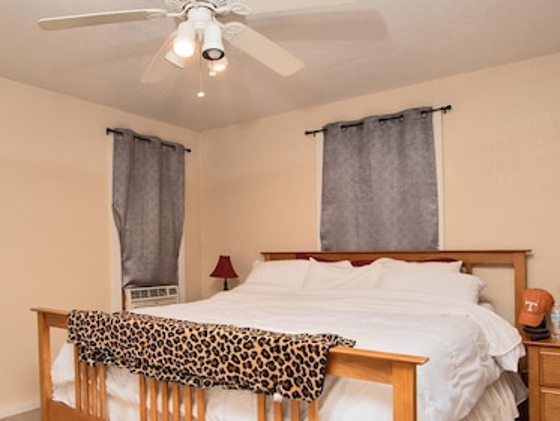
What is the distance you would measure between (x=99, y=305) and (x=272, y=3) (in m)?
2.77

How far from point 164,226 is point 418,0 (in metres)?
2.71

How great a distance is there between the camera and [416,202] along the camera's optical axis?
3.50m

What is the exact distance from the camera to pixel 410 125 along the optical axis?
11.6ft

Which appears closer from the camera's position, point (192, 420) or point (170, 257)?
point (192, 420)

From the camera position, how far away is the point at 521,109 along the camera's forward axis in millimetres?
3220

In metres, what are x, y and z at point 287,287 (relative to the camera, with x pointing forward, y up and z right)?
(3.40, -0.58, 0.05)

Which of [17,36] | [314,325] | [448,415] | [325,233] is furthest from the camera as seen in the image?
[325,233]

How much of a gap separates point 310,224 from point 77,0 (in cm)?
244

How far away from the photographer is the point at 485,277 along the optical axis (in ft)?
10.6

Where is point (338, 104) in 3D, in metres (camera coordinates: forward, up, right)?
(3.91, 0.85, 0.46)

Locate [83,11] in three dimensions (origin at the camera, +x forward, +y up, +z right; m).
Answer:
(2.27, 0.97, -0.97)

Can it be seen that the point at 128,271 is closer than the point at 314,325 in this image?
No

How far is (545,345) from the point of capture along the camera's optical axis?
255 centimetres

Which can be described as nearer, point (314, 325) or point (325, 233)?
point (314, 325)

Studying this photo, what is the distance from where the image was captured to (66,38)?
256 centimetres

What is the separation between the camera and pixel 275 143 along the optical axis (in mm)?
4219

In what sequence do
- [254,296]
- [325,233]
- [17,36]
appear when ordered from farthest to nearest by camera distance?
[325,233]
[254,296]
[17,36]

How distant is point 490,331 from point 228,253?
2.57 m

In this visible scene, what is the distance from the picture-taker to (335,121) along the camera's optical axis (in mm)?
3904

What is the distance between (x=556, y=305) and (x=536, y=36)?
1592 millimetres

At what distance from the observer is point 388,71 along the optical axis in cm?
331

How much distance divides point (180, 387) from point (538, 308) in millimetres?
2142
